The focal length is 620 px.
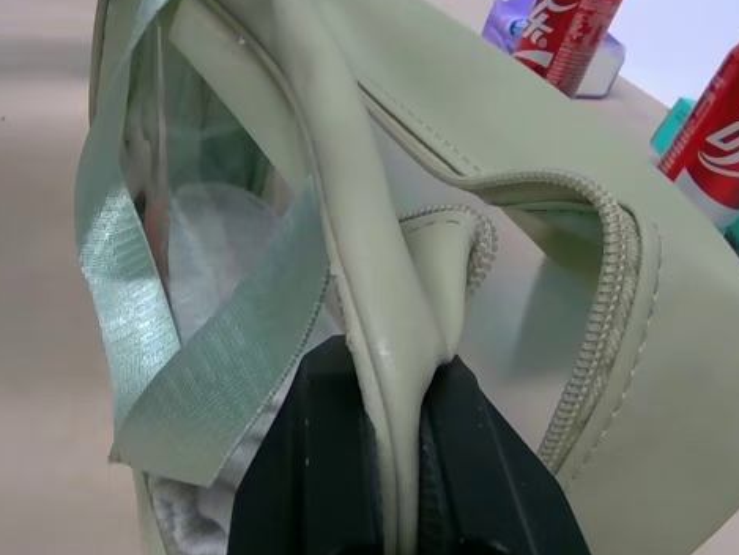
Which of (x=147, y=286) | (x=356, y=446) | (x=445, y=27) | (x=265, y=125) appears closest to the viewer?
(x=356, y=446)

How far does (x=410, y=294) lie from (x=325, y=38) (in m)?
0.06

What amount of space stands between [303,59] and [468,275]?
46 millimetres

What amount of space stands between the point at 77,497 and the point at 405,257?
0.18 metres

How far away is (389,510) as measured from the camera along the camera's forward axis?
66 millimetres

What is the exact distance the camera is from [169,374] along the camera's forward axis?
0.394 feet

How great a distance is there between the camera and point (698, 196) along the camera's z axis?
15.05 inches

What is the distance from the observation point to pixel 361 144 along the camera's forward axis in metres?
0.09

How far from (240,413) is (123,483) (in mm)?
118

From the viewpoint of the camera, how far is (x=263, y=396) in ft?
0.38

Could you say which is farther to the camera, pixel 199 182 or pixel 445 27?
pixel 199 182

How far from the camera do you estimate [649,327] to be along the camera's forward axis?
8.9 centimetres

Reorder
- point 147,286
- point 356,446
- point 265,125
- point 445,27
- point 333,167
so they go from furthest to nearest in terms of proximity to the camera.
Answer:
point 147,286, point 445,27, point 265,125, point 333,167, point 356,446

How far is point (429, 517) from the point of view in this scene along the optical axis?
63mm

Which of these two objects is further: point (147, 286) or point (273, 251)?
point (147, 286)

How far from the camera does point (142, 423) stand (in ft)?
0.41

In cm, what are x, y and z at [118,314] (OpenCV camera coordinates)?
(-7.7, 1.1, 18.6)

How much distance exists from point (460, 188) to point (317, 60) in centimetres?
3.3

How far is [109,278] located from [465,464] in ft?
0.51

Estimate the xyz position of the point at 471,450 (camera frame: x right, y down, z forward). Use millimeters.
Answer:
(11, 18, 66)

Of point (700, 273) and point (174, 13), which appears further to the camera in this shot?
point (174, 13)

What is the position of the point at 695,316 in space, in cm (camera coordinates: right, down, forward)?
(4.6, 0.6, 9.3)

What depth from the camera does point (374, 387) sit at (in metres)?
0.07
